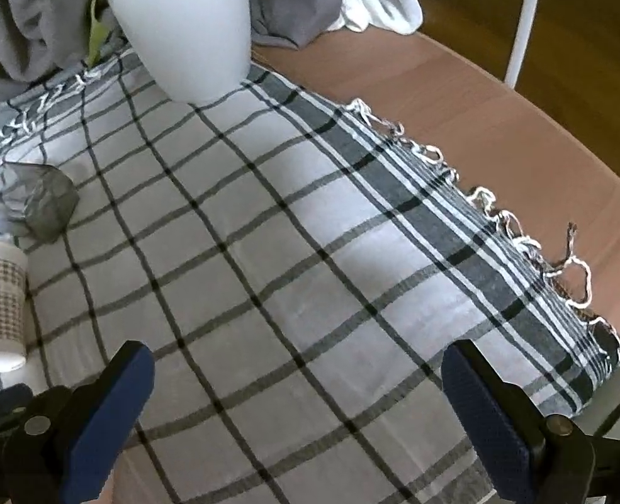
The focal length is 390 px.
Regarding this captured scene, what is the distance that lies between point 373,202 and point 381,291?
73mm

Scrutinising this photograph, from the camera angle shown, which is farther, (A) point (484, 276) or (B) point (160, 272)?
(B) point (160, 272)

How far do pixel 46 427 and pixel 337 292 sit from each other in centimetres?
20.6

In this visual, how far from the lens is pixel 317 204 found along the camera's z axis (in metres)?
0.294

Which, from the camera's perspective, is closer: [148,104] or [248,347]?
[248,347]

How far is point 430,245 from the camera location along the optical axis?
26.7 cm

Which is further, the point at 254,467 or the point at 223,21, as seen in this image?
the point at 223,21

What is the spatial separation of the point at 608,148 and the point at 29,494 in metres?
0.440

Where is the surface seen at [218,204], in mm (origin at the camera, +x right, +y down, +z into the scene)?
(-73, -38, 303)

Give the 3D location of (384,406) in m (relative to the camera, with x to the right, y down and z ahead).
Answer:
(0.045, 0.092, 0.216)

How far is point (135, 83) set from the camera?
41.4cm

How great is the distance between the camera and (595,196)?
0.279 meters

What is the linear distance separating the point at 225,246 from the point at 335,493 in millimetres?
187

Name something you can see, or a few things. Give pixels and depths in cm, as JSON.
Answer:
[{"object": "black check", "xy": [291, 276], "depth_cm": 26.5}, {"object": "wooden desk", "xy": [510, 133], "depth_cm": 32.4}, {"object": "white pot", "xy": [189, 26], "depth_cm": 29.3}]

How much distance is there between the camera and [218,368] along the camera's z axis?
9.32 inches

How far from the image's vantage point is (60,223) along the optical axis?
300 mm

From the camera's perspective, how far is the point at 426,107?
34.8 centimetres

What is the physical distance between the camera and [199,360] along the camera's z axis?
24.1cm
